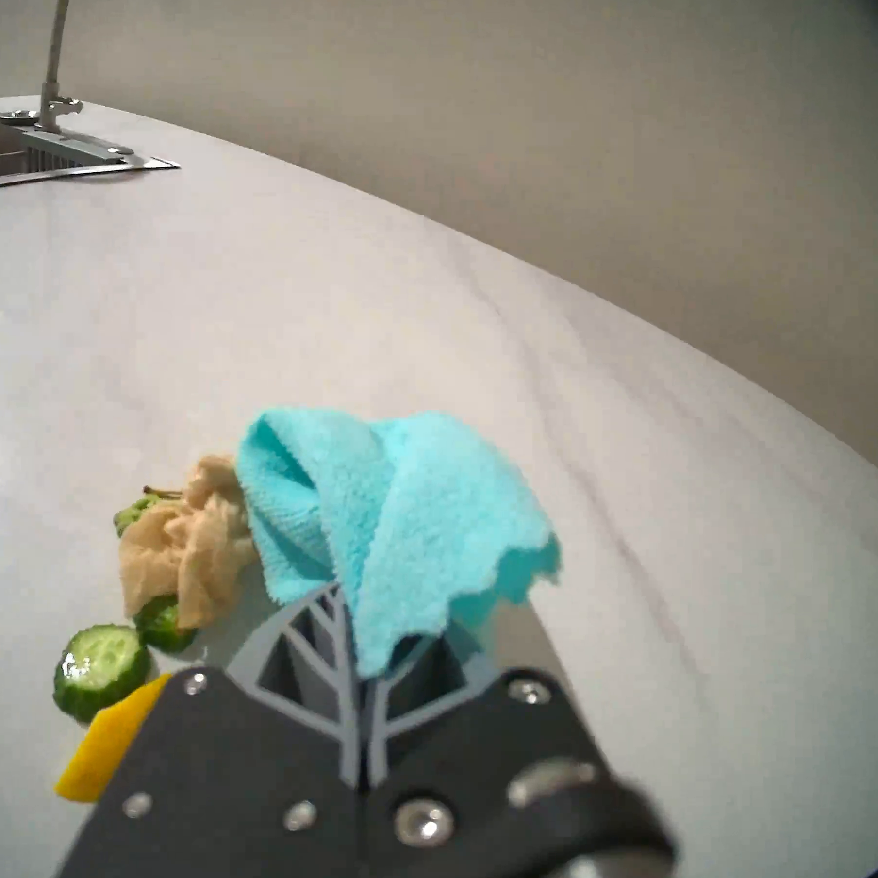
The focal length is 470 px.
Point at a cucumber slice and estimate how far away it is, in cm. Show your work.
Position in the image: (103, 666)
Edges: (53, 696), (140, 639)
Apparent size = sqrt((140 - 53)**2 + (696 - 639)**2) = 104 px
True size ~ 2.9 cm
Distance from the camera = focal length * true size / apparent size = 470 * 2.9 / 104 = 13.1 cm
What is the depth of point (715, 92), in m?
0.578
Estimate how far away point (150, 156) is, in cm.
58.4
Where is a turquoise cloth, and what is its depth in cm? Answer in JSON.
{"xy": [314, 465], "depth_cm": 11.6}
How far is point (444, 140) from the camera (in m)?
0.789
